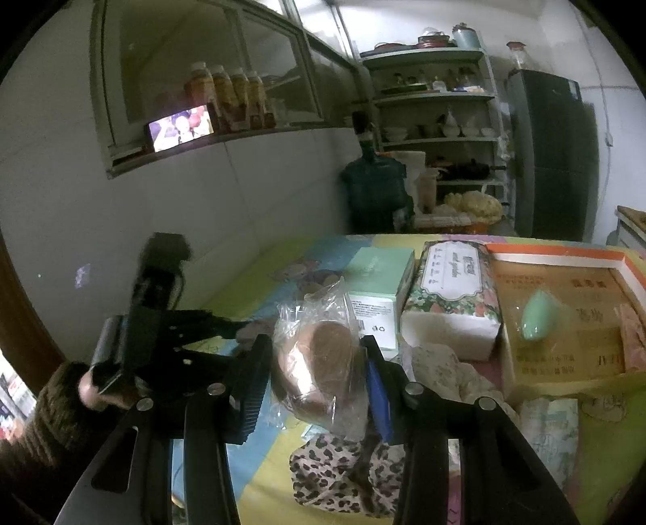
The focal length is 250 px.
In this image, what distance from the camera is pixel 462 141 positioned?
1588mm

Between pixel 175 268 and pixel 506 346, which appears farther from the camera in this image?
pixel 506 346

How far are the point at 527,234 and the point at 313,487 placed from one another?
2191 millimetres

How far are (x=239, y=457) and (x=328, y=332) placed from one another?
0.524 feet

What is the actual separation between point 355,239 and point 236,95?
16.87 inches

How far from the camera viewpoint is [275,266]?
0.465 meters

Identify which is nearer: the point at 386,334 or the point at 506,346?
the point at 506,346

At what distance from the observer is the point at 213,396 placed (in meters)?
0.068

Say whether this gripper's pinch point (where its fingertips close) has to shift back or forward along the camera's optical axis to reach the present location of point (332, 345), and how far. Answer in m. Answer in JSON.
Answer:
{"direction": "back", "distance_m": 0.032}

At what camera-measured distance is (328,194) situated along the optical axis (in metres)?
0.893

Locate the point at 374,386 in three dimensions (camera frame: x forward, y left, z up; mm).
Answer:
(83, -21, -41)

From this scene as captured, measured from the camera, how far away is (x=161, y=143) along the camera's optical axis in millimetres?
330

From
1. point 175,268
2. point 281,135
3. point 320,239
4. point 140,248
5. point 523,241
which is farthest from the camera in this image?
point 281,135

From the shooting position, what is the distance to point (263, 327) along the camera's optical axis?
0.784 ft

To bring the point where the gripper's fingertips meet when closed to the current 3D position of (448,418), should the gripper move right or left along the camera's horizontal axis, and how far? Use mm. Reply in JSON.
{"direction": "right", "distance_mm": 40}

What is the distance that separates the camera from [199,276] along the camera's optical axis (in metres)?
0.404

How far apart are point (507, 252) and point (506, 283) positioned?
5.5cm

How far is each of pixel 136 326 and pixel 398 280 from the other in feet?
0.679

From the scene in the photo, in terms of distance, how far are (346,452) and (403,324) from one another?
117 mm

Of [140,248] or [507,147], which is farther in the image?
[507,147]

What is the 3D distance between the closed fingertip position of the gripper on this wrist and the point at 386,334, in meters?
0.109

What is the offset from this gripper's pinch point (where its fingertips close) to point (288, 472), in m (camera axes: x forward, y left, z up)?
(0.014, 0.024, -0.113)

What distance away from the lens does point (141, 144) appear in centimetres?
31.3

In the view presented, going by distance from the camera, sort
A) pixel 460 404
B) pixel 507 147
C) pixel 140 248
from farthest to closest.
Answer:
pixel 507 147, pixel 140 248, pixel 460 404

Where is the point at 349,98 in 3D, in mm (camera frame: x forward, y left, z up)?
(1531, -241, 1344)

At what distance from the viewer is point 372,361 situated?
0.091 m

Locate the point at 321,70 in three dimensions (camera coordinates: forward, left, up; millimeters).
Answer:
(1099, -21, 1212)
